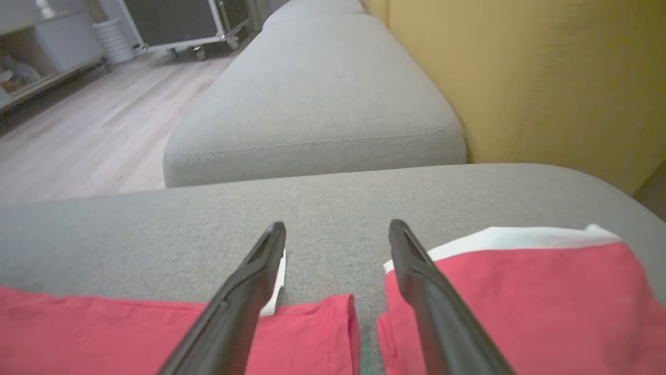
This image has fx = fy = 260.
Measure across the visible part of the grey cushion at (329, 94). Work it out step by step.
Actual size ≈ 48.8 cm
Edges: (194, 106), (435, 86)
Size in the image = √((435 - 194)² + (106 - 86)²) = 242 px
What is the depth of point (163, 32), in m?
1.966
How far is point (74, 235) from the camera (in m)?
0.248
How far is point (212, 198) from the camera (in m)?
0.282
